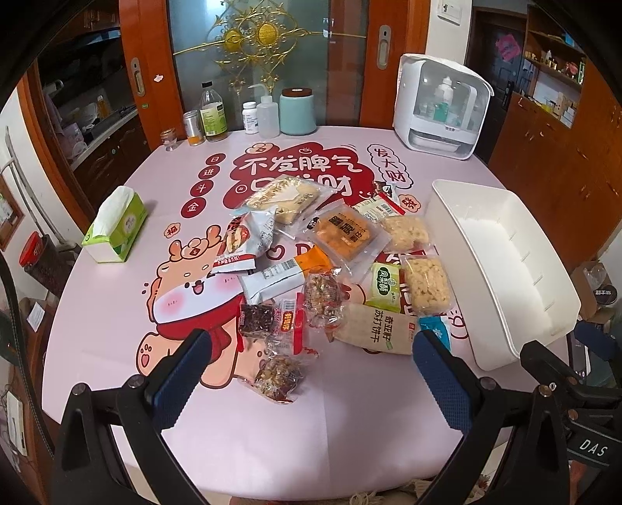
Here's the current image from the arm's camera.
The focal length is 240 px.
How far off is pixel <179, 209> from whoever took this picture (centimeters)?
around 44 cm
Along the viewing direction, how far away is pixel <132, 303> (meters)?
around 0.31 m
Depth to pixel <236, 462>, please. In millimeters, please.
around 190 mm
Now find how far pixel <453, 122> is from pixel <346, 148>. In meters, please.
around 0.34 m
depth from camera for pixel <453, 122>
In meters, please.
around 0.51 m
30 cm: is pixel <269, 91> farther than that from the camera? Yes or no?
yes
